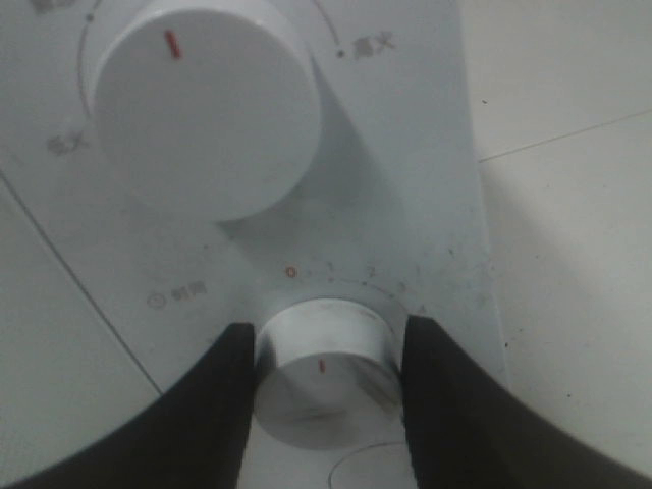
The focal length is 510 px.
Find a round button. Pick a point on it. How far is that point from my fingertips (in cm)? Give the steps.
Where the fingertips would meet: pixel (326, 357), depth ≈ 12.0 cm
Round button: pixel (205, 96), depth ≈ 8.0 cm
Forward = object depth − fingertip depth = 8.0 − 12.0 = -4.0 cm
Right of the fingertips ≈ -1.9 cm
Down from the fingertips ≈ -5.1 cm
Total distance = √(forward² + right² + down²) = √((-4.0)² + (-1.9)² + (-5.1)²) = 6.8 cm
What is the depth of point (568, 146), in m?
0.388
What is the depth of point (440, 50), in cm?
9.7
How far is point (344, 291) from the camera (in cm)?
12.5
